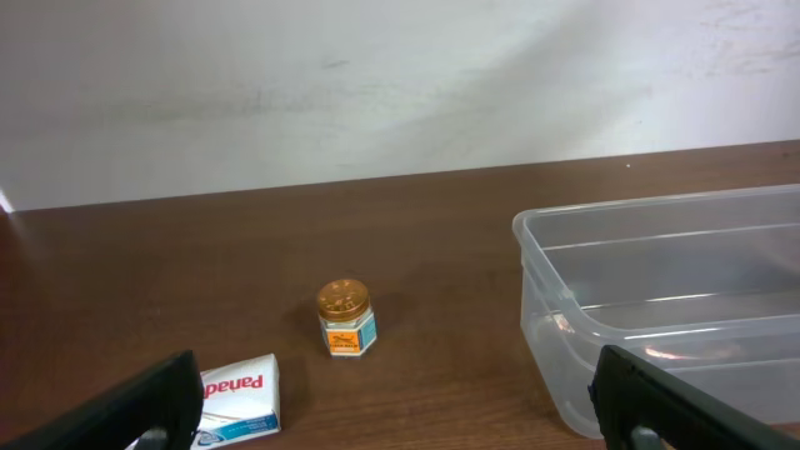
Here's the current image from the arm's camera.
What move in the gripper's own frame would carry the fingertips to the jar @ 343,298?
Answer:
left by 4.3 cm; down by 10.7 cm; forward by 17.4 cm
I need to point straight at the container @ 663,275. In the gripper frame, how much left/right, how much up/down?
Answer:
right by 21.2 cm; down by 10.7 cm
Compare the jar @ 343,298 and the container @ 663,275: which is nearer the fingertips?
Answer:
the jar
